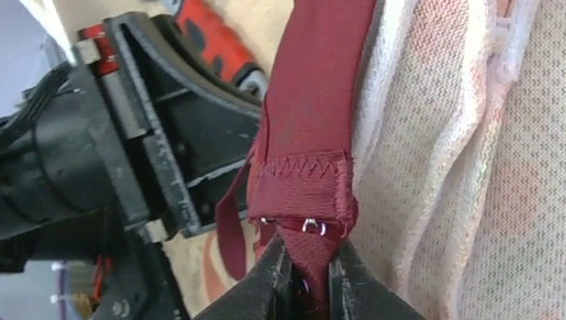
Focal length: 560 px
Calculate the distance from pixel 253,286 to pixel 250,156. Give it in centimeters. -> around 14.0cm
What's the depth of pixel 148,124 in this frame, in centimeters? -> around 24.3cm
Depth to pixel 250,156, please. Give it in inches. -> around 9.4in
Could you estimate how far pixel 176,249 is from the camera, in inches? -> around 15.8in
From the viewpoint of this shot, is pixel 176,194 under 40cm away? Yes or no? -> yes
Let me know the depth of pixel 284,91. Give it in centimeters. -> around 14.4cm
